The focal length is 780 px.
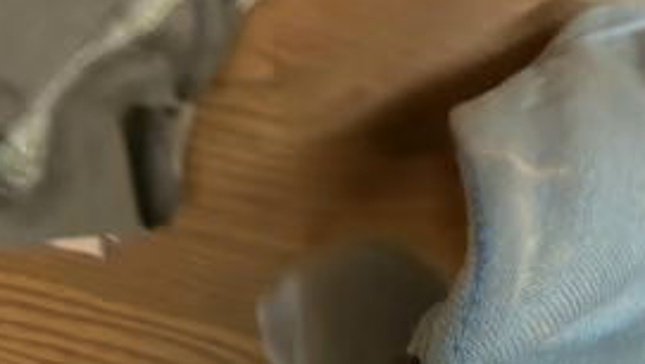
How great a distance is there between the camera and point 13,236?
0.315 m

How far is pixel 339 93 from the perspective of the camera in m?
0.353

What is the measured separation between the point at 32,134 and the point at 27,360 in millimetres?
123

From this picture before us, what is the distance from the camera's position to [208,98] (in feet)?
1.185

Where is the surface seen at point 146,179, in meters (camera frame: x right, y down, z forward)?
(-0.065, -0.002, 0.307)

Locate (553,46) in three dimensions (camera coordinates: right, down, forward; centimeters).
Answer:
(10.3, -6.0, 33.1)

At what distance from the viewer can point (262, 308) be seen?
1.153ft

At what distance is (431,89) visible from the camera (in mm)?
347

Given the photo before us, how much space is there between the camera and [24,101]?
11.31 inches

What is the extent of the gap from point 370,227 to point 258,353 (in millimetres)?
75

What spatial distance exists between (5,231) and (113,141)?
6.6cm

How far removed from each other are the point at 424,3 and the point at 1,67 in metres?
0.173

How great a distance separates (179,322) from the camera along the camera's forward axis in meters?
0.364

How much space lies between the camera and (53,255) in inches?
14.63

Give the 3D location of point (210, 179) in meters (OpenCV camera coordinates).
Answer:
(-0.048, -0.002, 0.362)

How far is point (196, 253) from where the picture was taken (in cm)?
36.3
